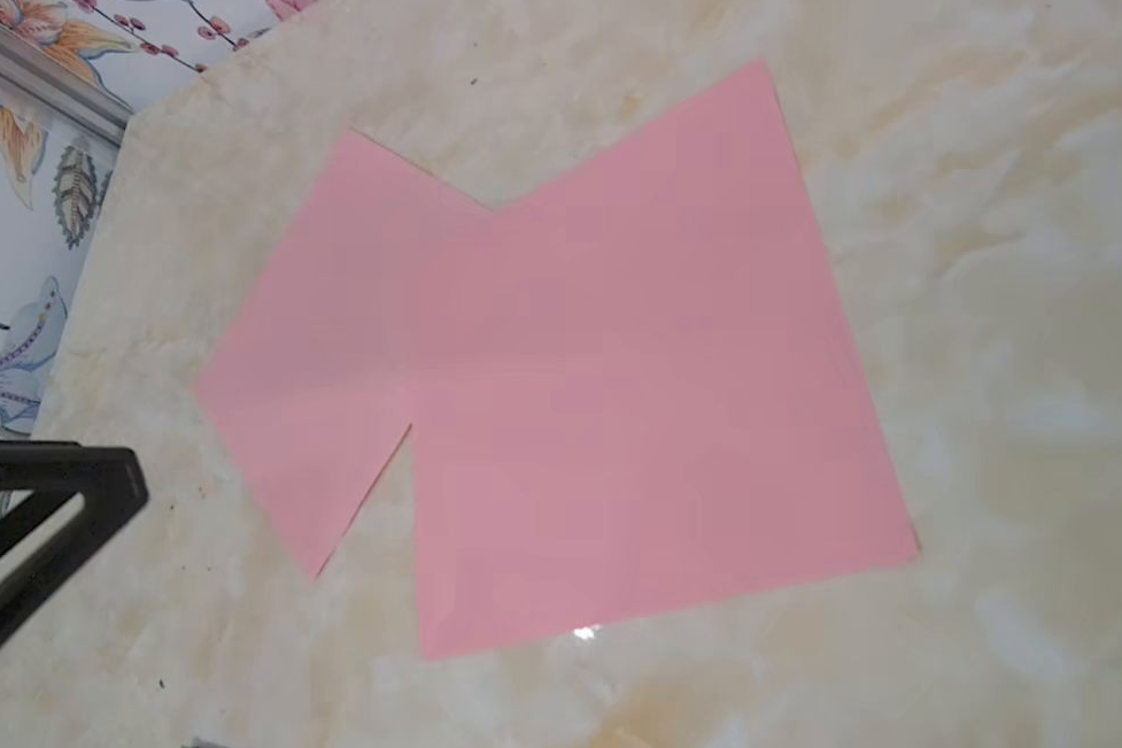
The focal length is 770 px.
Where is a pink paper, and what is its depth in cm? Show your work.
Pixel: (304, 385)
Edge pixels: (251, 489), (436, 179)
Span in the image = √((436 - 251)² + (489 - 179)²) = 361 px
Real span ≈ 18.8 cm
Distance = focal length × real span / span in the image = 770 × 18.8 / 361 = 40.1 cm
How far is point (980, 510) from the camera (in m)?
0.214
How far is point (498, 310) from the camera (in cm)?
35.3
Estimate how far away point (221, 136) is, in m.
0.603
